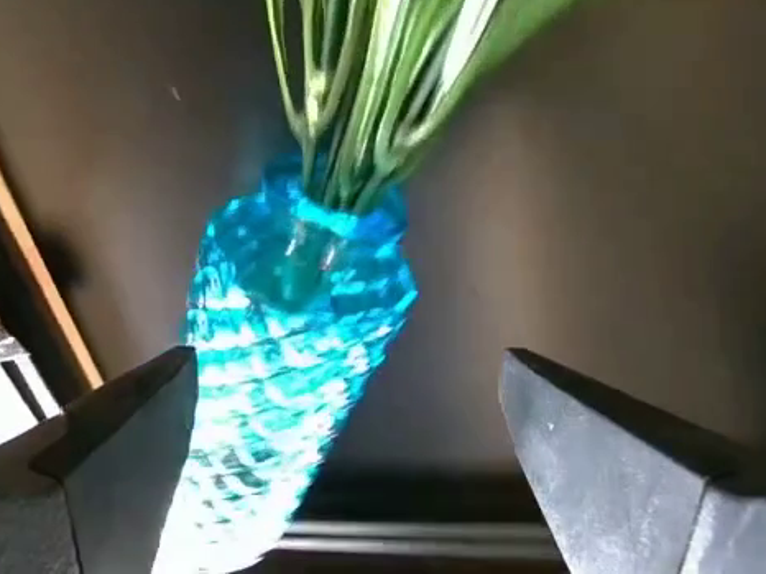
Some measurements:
From the hand's current position, the blue vase at (296,337) is to the left.
The approach depth from the fingertips to the blue vase at (296,337) is about 1.0 cm.
